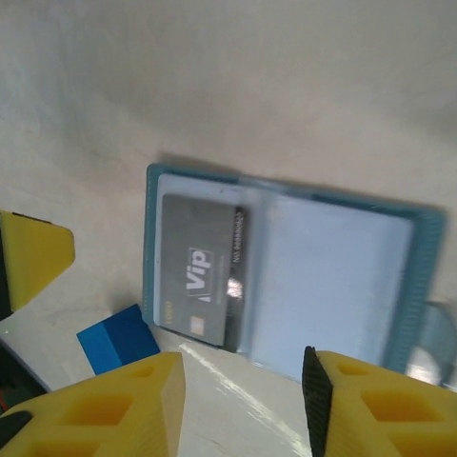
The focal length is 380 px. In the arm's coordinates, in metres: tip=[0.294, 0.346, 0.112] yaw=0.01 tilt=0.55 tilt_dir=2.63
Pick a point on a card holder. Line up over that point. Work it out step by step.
Card holder: at (329, 276)
Spot straight below the gripper: (339, 270)
Gap right in the picture ≈ -0.004 m
Gap up in the picture ≈ -0.003 m
Picture right, in the arm's axes = (cos(yaw), sin(yaw)) = (cos(0.01), sin(0.01)) = (1.000, 0.010)
Picture up, in the arm's axes = (-sin(yaw), cos(yaw)) = (-0.010, 1.000)
Move = gap right · picture right + gap up · picture up = -0.004 · (1.000, 0.010) + (-0.003) · (-0.010, 1.000) = (-0.004, -0.003) m
New position = tip + move = (0.294, 0.346) + (-0.004, -0.003) = (0.290, 0.343) m
Distance to move = √((-0.004)² + (-0.003)²) = 0.005 m
Lined up already (within 0.02 m)? 0.005 < 0.02, so yes
